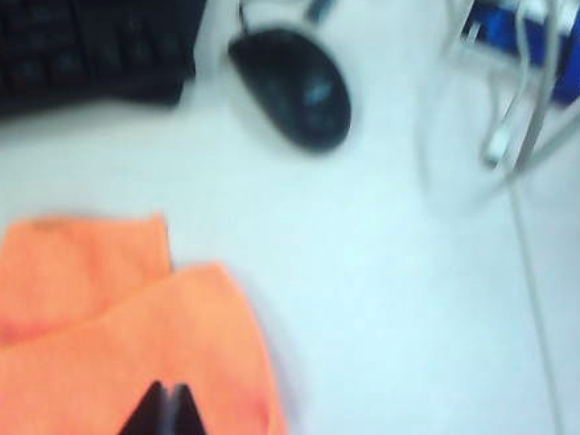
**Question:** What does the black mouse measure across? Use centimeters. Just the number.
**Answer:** 5.6

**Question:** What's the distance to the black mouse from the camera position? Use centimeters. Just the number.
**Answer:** 39.8

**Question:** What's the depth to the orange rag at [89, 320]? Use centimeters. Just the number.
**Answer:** 32.2

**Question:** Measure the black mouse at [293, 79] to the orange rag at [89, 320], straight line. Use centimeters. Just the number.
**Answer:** 19.7

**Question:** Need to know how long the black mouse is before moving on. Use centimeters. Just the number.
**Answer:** 9.9

